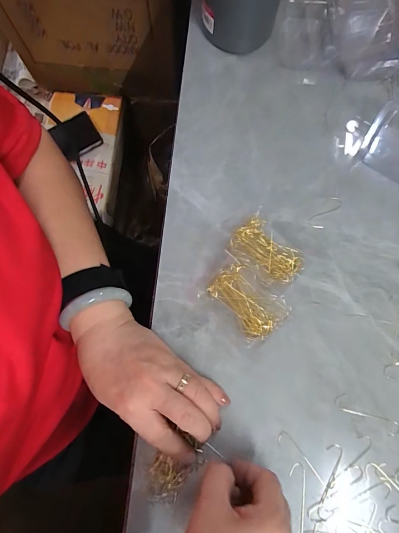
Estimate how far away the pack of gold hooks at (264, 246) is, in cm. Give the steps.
Endpoints: (237, 227), (293, 279)
Physical size ≈ 7.6 cm
Apparent size = √((293 - 237)² + (279 - 227)²) = 76 px
Focal length ≈ 320 px
Depth = focal length · physical size / apparent size = 320 · 7.6 / 76 = 32.0 cm
